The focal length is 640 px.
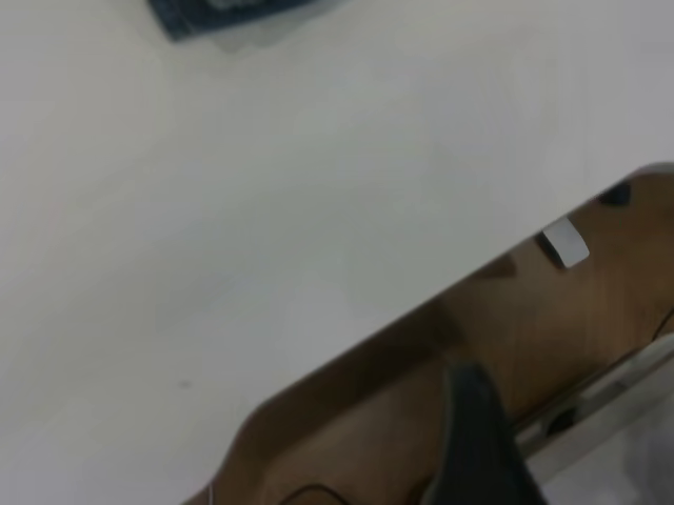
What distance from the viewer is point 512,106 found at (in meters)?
0.475

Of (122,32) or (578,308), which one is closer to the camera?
(122,32)

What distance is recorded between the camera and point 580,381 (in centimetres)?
130.0

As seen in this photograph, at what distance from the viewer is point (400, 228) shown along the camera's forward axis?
0.437m

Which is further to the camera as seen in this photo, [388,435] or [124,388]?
[388,435]

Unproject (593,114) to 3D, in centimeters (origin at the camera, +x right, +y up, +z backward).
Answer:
(18.3, 10.7, -47.8)

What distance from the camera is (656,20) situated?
509 mm

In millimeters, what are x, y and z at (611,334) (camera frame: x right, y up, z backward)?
(558, -157, -1357)

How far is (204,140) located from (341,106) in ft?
0.327

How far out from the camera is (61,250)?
41.5 centimetres

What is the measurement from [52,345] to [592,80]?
418 millimetres

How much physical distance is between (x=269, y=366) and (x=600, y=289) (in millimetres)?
1150

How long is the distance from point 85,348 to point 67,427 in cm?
4.7

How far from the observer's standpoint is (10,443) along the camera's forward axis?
37.6cm

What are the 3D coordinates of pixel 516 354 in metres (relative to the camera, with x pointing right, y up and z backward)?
(0.353, -0.195, -1.326)

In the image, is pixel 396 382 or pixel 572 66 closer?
pixel 572 66

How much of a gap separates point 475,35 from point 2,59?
1.118 ft

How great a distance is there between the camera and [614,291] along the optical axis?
1388 millimetres

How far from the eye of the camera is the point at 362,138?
0.457 meters

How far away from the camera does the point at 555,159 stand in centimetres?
46.4

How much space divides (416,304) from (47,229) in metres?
0.243
